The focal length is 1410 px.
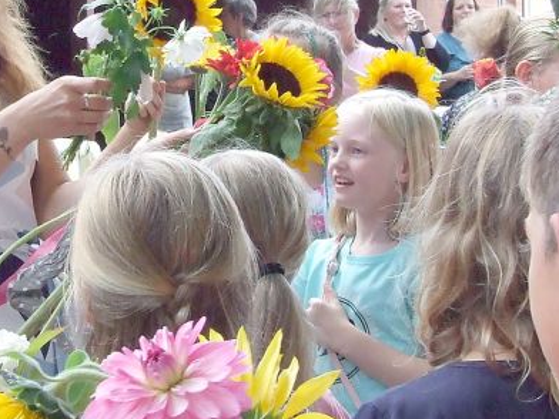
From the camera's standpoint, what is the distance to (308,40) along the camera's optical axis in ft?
13.0

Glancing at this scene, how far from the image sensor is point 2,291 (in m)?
2.05

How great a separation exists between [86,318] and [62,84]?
1.88 ft

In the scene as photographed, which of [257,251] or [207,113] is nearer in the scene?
[257,251]

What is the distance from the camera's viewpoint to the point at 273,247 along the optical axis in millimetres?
2011

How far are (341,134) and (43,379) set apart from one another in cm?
198

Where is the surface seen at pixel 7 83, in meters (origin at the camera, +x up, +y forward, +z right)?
(0.21, 2.37, -0.46)

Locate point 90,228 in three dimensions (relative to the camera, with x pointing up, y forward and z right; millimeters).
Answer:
(-23, 1636, -220)

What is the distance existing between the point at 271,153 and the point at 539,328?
1203 mm

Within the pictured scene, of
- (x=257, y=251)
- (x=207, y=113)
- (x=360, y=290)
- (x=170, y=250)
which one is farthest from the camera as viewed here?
(x=360, y=290)

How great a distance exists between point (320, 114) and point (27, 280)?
22.4 inches

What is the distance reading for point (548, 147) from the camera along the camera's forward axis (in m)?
1.04

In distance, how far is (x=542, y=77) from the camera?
12.1 ft

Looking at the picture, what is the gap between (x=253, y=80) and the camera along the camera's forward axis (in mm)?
2140

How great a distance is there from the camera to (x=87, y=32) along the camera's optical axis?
208 centimetres

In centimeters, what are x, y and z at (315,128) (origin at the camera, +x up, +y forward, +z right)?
(13, 223, 6)

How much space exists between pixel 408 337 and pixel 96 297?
124cm

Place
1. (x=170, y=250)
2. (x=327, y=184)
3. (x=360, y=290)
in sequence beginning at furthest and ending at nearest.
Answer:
(x=327, y=184), (x=360, y=290), (x=170, y=250)

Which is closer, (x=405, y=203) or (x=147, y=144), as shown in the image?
(x=147, y=144)

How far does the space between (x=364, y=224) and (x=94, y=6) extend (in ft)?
3.47

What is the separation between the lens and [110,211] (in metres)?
1.62

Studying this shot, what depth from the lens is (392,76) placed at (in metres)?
3.28

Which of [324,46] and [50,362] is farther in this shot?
[324,46]
